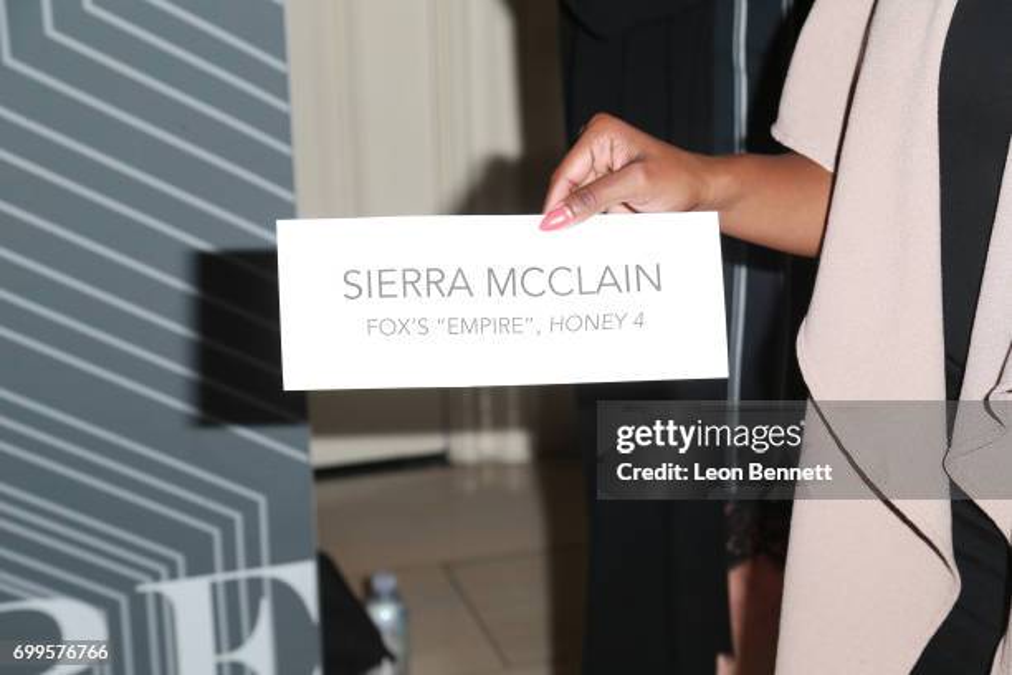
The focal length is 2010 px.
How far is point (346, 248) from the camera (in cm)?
126.4
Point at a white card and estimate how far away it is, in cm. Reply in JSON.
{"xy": [500, 300], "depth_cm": 126.8}
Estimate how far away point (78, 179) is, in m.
1.695
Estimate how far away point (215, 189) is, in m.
1.734
